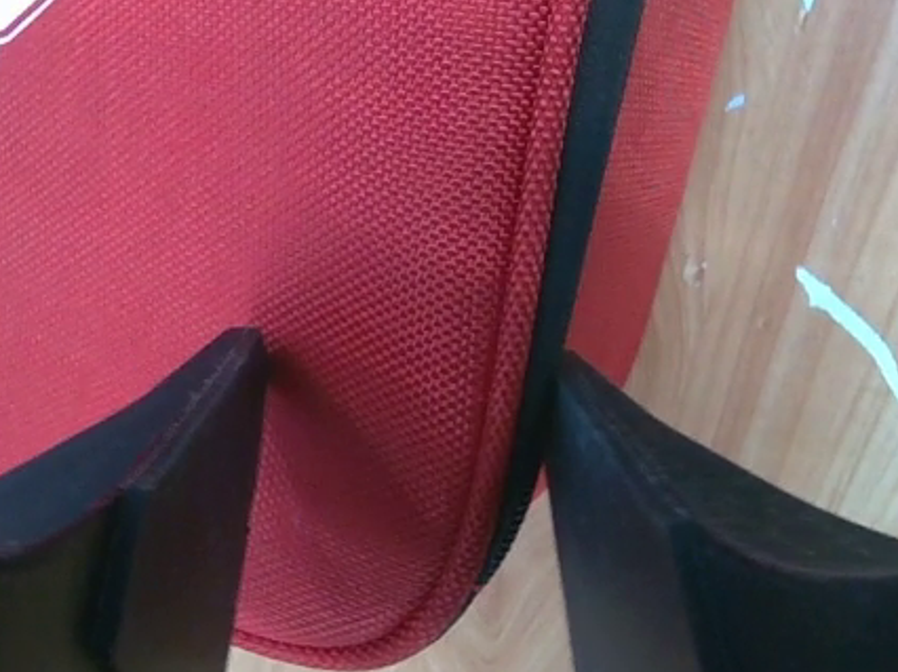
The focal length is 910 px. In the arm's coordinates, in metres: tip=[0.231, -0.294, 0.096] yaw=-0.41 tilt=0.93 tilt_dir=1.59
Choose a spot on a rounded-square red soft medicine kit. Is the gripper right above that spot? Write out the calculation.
Rounded-square red soft medicine kit: at (163, 36)
Where the gripper would land: (401, 358)
Error right in the image ~ -0.032 m
Error up in the image ~ 0.051 m
Image right, in the arm's axes = (cos(yaw), sin(yaw)) = (cos(-0.41), sin(-0.41)) = (0.917, -0.399)
Image up, in the arm's axes = (-sin(yaw), cos(yaw)) = (0.399, 0.917)
Move = error right * image right + error up * image up = -0.032 * (0.917, -0.399) + 0.051 * (0.399, 0.917) = (-0.009, 0.060) m
New position = tip + move = (0.231, -0.294) + (-0.009, 0.060) = (0.222, -0.234) m
Length of the move = sqrt((-0.009)**2 + 0.060**2) = 0.061 m
Lined up (within 0.02 m)? 0.061 >= 0.02, so no
